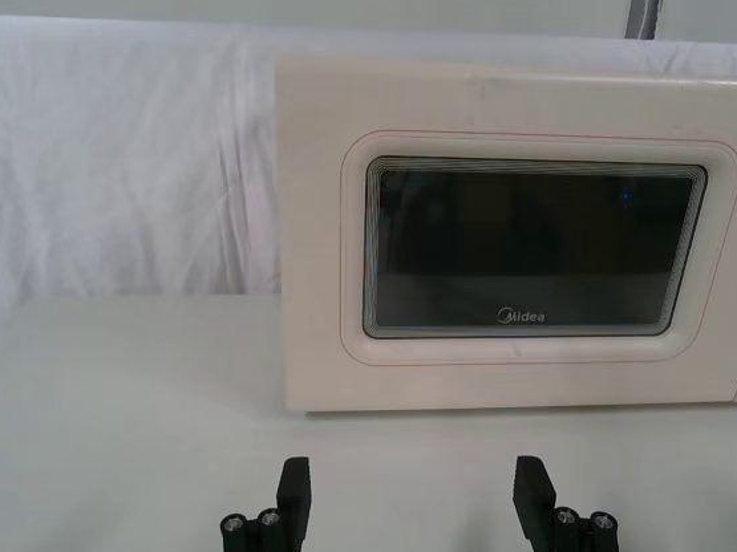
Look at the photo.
Looking from the camera, how much further away is the surface at (219, 102) than the surface at (108, 474)? Round it.

0.29 m

From this vantage point, how far off is the surface at (73, 364)? Round it.

0.49 m

The surface at (522, 174) vs the surface at (175, 185), which is nearer the lens?

the surface at (522, 174)

How far apart are the surface at (219, 102) and the surface at (108, 474) in real space, point to point? Round it.

0.45 m

Camera distance of the surface at (644, 419)? Round it.

0.40 m

Estimate how far the surface at (231, 155) lies from the surface at (522, 174) in the physical scene. Round it.

0.43 m

